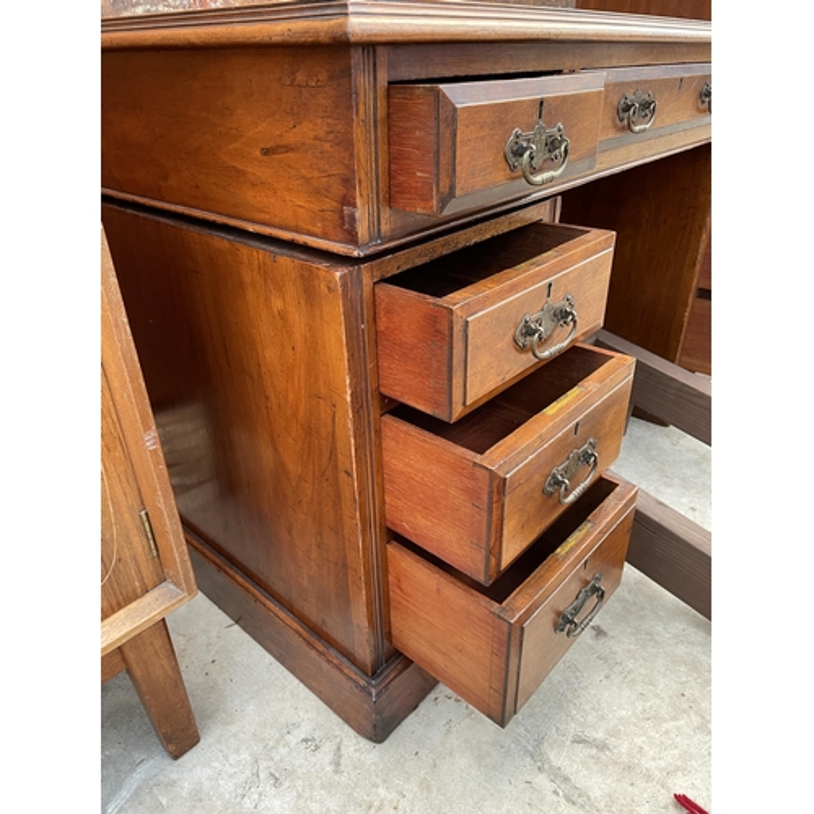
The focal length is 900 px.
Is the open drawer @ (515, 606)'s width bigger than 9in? yep
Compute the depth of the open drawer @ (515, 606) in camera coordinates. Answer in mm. 1086mm
